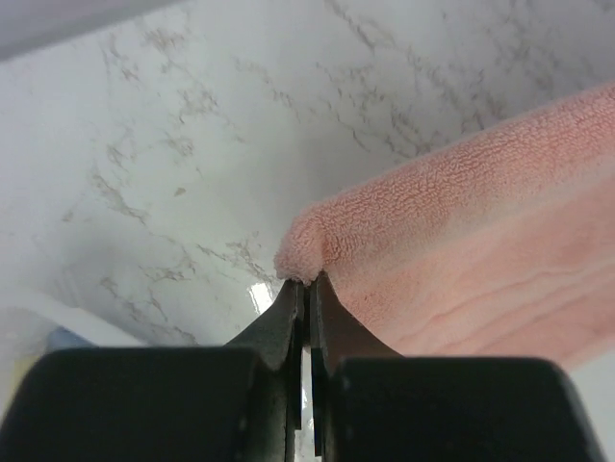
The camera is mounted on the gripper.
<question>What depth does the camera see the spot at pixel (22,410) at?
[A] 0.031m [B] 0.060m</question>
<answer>[A]</answer>
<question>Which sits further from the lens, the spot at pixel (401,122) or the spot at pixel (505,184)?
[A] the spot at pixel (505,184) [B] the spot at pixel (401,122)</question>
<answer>[B]</answer>
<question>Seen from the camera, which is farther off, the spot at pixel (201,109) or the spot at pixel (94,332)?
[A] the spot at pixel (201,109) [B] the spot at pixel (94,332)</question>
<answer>[A]</answer>
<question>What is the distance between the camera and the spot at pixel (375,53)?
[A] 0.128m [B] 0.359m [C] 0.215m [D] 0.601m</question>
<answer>[B]</answer>
